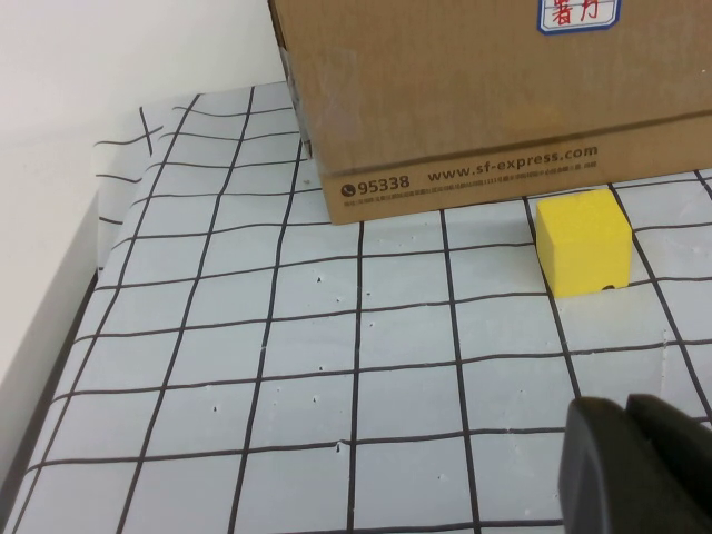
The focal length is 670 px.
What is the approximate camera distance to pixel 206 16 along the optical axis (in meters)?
0.542

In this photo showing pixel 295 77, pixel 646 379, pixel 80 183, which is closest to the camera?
pixel 646 379

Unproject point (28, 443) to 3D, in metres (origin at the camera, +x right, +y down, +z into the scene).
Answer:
(-0.169, 0.088, 0.355)

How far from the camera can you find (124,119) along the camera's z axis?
1.902ft

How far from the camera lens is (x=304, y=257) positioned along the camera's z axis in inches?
15.45

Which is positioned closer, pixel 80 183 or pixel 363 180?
pixel 363 180

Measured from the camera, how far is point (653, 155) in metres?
0.379

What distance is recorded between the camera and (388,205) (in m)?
0.399

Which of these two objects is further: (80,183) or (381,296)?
(80,183)

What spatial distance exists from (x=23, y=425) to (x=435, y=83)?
0.282m

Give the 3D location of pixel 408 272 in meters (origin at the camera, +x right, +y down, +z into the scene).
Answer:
(0.031, -0.002, 0.367)

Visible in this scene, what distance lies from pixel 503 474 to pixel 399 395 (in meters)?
0.059

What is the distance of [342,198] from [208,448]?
0.164 m

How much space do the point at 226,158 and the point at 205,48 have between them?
0.122m

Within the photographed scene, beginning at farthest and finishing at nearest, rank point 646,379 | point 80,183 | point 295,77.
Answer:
point 80,183 > point 295,77 > point 646,379

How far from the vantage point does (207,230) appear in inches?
16.92

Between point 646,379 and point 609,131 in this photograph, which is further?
point 609,131

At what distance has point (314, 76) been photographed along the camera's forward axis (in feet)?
1.112

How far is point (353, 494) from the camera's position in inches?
10.72

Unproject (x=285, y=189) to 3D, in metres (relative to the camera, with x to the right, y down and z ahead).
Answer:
(-0.045, -0.058, 0.450)

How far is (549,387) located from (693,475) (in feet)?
0.703

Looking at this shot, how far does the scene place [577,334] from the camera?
315 mm

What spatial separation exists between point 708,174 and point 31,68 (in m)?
0.513
